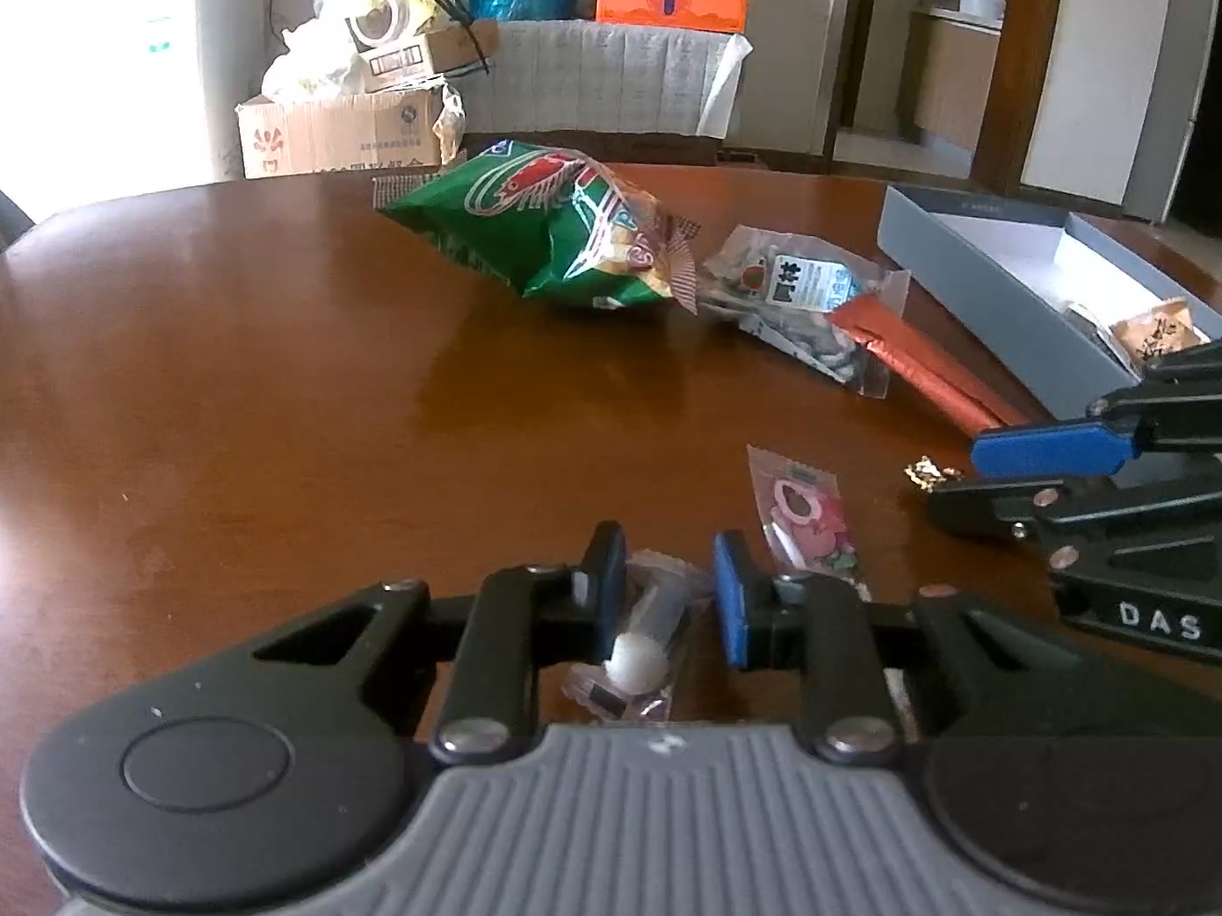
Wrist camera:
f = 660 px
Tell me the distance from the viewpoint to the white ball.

Approximately 129mm

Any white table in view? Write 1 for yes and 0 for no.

0

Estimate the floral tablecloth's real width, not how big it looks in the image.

I can't spot any floral tablecloth.

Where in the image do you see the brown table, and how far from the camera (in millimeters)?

257,372, 234mm

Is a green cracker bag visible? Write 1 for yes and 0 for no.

1

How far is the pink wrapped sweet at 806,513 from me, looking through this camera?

Approximately 195mm

